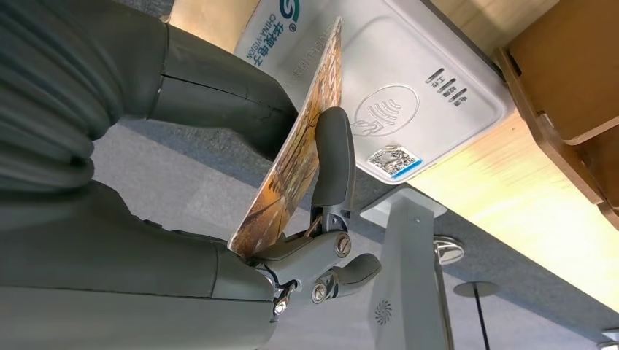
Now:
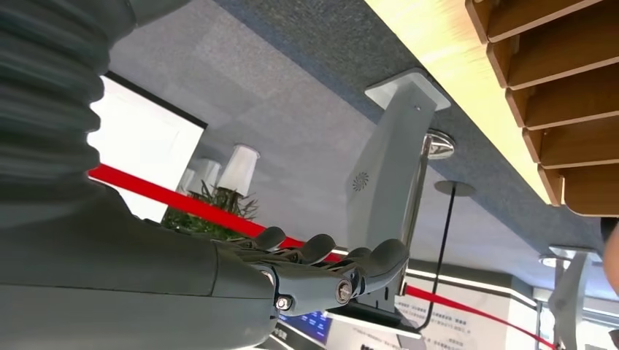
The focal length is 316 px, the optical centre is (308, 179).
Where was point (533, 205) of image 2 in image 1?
[564, 290]
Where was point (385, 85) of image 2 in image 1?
[379, 205]
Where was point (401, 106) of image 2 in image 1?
[400, 221]
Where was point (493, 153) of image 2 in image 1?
[502, 245]
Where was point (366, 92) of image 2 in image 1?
[362, 214]
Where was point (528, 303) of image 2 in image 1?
out of view
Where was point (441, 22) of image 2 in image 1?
[490, 184]
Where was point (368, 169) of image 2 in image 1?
[389, 296]
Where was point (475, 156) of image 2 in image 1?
[486, 252]
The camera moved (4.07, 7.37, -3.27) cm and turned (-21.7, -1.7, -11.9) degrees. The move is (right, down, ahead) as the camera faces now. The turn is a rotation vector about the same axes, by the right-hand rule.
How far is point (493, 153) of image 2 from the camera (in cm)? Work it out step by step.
Same point in image 1: (502, 245)
Lens distortion: small
With the camera's turn undone = (502, 245) rotated by (21.7, 1.7, 11.9) degrees = (504, 164)
Disparity in x = 504 − 493 = 11 px
Pixels from centre = 504 − 308 = 196 px
Depth = (focal length × move right − pixels from centre × move ahead) ÷ disparity = (316 × 4.07 − 196 × (-3.27)) ÷ 11 = (1286.12 − (-640.92)) ÷ 11 = 1927.04 ÷ 11 = 175.2 cm
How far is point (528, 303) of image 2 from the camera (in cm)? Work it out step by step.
Same point in image 1: out of view, so can't triangulate
Depth by eye ≈ 414.0 cm
